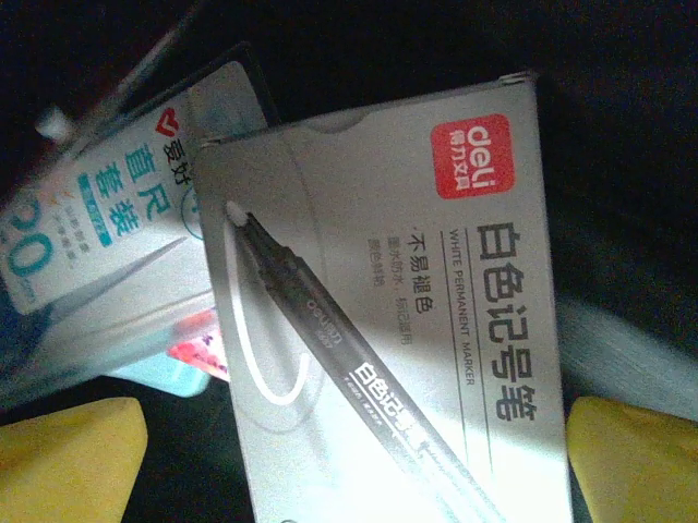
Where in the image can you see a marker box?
(404,305)

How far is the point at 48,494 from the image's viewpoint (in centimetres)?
6.6

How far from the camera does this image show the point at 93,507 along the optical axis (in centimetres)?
7.7

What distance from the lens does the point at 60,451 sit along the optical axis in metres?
0.07

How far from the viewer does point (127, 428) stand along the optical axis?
87 millimetres

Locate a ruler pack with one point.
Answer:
(87, 229)

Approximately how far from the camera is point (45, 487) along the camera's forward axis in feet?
0.21

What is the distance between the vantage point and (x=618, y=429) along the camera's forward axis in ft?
0.25

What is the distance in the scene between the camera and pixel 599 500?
83mm

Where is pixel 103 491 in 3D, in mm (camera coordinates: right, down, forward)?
(-47, 44, 80)

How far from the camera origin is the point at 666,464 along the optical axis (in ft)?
0.21
